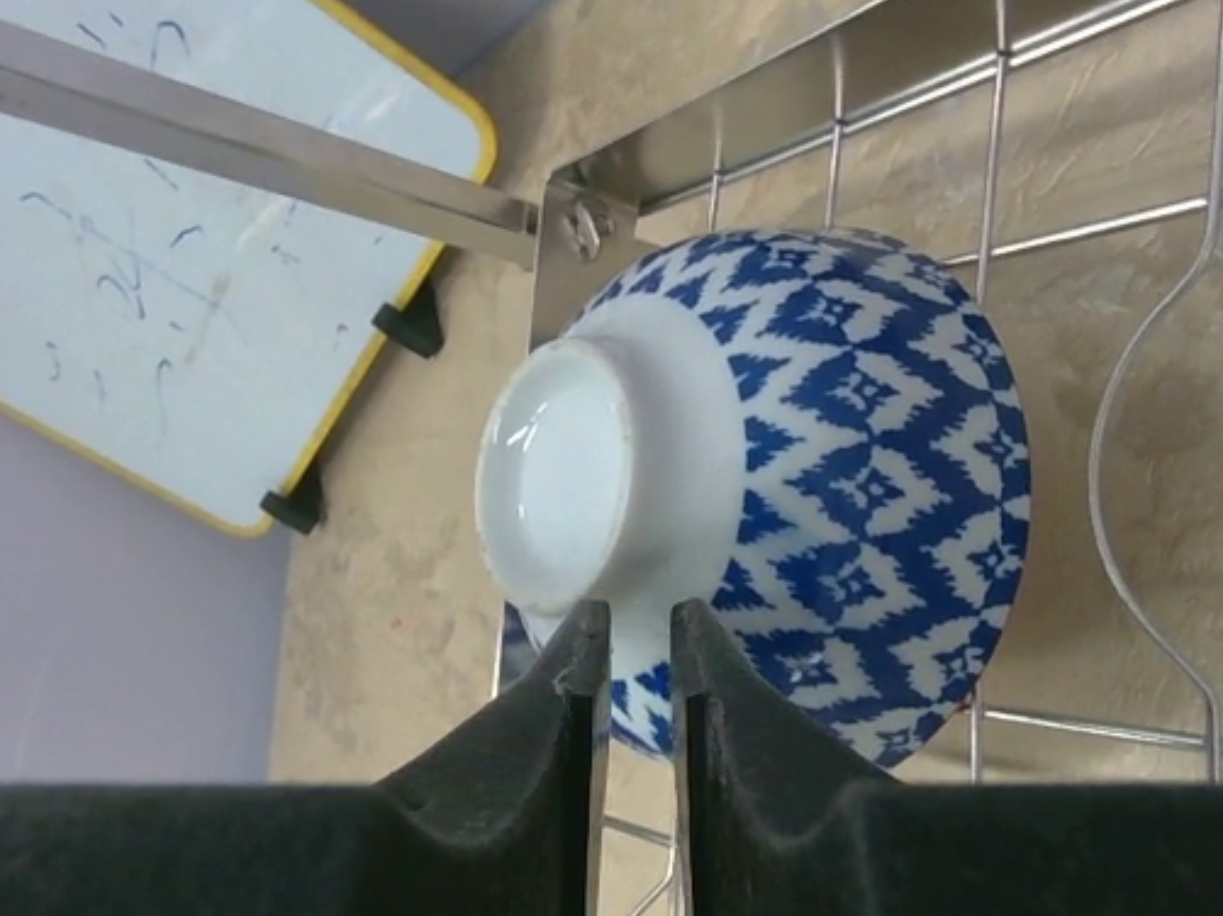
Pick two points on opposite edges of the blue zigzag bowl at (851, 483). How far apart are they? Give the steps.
True size ≈ 9.7 cm
Edges: (475, 482), (1028, 506)
Size in the image = √((1028 − 475)² + (506 − 482)²) = 554 px
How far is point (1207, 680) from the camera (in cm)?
18.1
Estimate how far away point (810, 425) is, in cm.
14.9
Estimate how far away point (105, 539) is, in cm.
54.9
